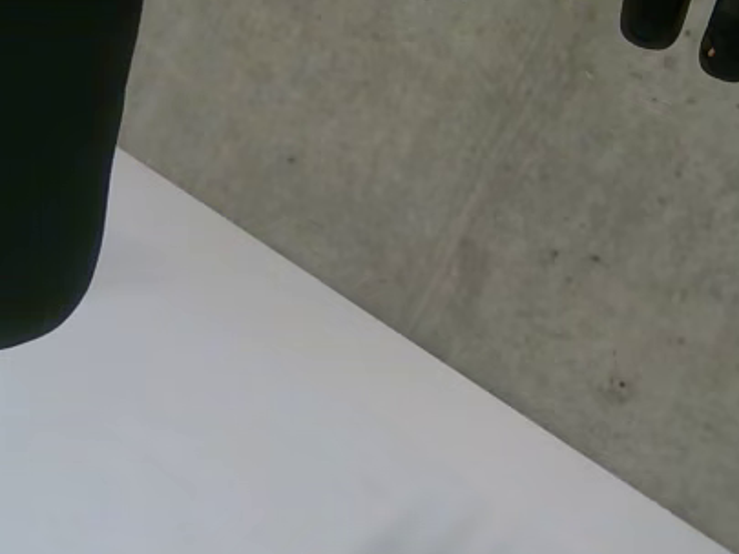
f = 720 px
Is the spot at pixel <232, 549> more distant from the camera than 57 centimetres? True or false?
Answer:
false
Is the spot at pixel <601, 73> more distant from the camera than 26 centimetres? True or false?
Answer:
true
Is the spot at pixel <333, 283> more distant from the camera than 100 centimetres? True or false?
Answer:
false
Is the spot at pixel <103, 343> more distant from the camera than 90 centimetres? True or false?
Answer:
false
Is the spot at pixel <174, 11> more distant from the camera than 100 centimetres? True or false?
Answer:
false
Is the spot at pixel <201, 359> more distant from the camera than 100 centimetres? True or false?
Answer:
false
